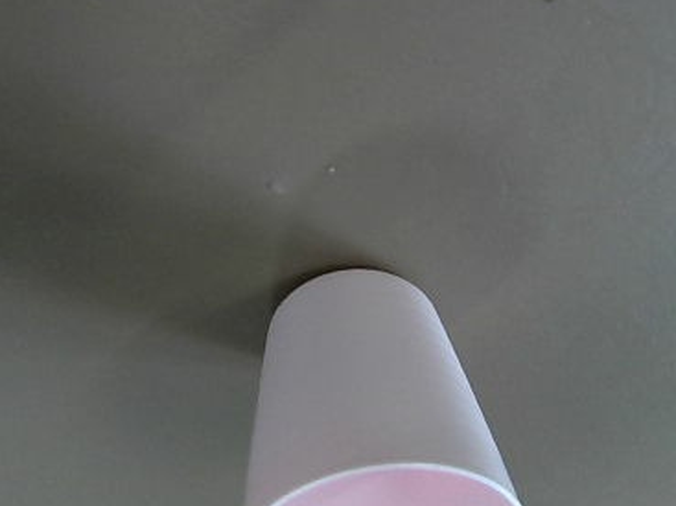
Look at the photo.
Q1. Give me the difference in range between the spot at (x=571, y=326) and the spot at (x=280, y=144), the first being farther. Answer in inches. Reply in plain English.
A1. The camera's distance to the spot at (x=571, y=326) is greater than its distance to the spot at (x=280, y=144) by 2.3 inches.

Q2. distance between the spot at (x=330, y=230) and the spot at (x=6, y=264)? Answer in inches. Reply in plain English.
A2. The direct distance between the spot at (x=330, y=230) and the spot at (x=6, y=264) works out to 4.0 inches.

Q3. Which of the spot at (x=330, y=230) or the spot at (x=297, y=468) is the shorter distance from the camera? Reply in plain English.
A3. The nearer to the camera, of the spot at (x=330, y=230) and the spot at (x=297, y=468), is the spot at (x=297, y=468).

Q4. From the camera's point of view, how much farther is the spot at (x=19, y=453) than the spot at (x=6, y=264)? Answer in inches. Reply in plain English.
A4. The difference in camera distance, the spot at (x=19, y=453) minus the spot at (x=6, y=264), is 2.4 inches.

Q5. What's the distance from my viewpoint to the spot at (x=500, y=424)? Answer in inches. Reply in plain English.
A5. The picture puts the spot at (x=500, y=424) at a depth of 13.2 inches.

